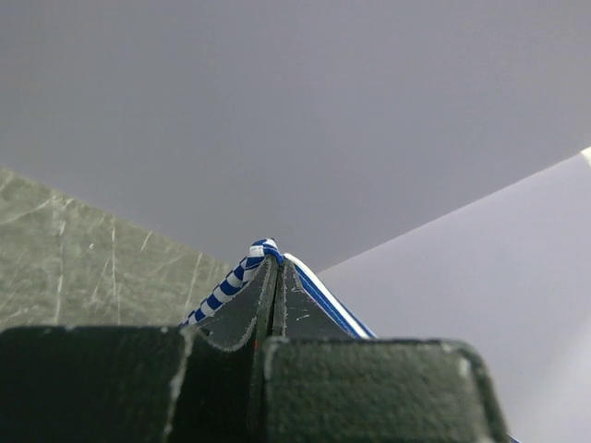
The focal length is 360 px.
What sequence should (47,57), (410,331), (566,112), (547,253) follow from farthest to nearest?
(410,331) > (547,253) > (566,112) > (47,57)

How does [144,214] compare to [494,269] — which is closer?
[144,214]

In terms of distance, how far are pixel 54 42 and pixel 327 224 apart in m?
0.649

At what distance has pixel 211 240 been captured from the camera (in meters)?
0.905

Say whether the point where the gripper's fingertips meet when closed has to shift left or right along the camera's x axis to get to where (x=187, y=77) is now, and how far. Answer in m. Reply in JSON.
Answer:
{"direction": "left", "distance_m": 0.155}

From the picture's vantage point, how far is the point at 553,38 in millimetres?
575

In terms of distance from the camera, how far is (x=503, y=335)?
776 millimetres

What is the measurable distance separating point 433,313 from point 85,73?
0.860 m

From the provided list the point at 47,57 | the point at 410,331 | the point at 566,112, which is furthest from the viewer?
the point at 410,331

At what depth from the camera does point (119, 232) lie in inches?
29.90

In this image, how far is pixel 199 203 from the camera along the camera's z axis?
78.4cm

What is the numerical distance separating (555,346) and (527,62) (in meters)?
0.547

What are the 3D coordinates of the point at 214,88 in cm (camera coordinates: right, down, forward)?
(-12.5, -21.3, 56.6)

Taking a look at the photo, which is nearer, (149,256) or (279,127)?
(279,127)

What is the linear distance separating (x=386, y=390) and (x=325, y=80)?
1.991 ft

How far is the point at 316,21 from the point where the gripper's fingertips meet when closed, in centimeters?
46.8

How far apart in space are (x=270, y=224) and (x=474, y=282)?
1.661 ft

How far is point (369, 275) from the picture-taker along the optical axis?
1026 mm

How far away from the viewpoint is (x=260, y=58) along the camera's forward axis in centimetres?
53.8

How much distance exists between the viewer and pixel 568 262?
75.7 centimetres

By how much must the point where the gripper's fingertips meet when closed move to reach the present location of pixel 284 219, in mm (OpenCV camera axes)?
(-17, -29, 728)

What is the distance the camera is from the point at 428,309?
2.926 feet

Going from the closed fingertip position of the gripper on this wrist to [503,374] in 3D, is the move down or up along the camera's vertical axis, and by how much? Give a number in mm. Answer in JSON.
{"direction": "down", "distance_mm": 298}

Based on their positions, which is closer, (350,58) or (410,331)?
(350,58)

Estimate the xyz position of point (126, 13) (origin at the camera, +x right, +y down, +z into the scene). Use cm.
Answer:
(-21.7, -27.2, 46.2)

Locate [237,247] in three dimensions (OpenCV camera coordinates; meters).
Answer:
(-0.148, 0.063, 0.951)

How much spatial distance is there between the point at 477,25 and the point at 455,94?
0.123m
